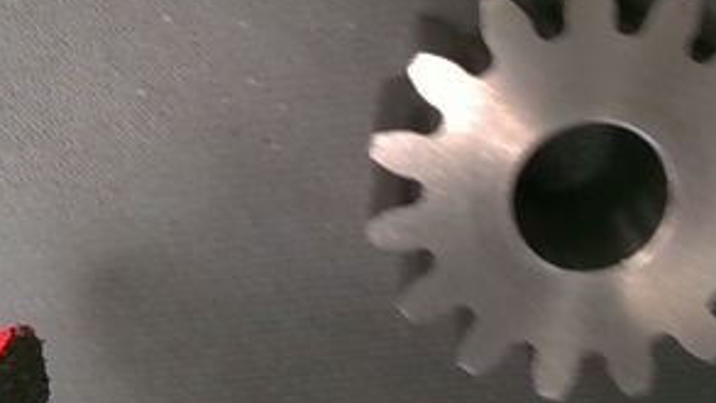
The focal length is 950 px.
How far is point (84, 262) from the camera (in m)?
0.118
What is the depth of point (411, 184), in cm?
10.2
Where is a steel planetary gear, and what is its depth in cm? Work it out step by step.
Location: (631, 86)
Edge pixels: (513, 3), (660, 339)
Span in the image = sqrt((660 - 513)^2 + (339 - 3)^2) = 367 px
Actual span: about 3.6 cm
Distance from the camera = focal length * actual span / span in the image = 950 * 3.6 / 367 = 9.3 cm
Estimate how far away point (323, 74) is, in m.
0.110
